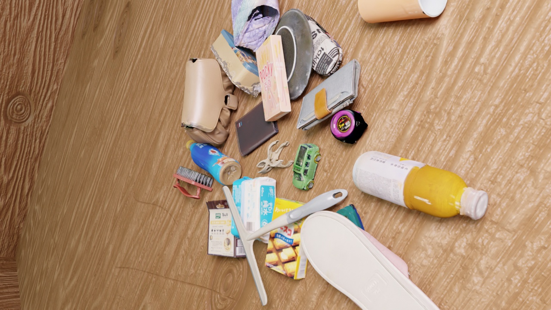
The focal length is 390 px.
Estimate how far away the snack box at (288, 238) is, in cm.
76.2
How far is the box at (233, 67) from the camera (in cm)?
91.5
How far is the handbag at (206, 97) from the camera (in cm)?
94.3
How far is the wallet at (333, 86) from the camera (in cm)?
70.8
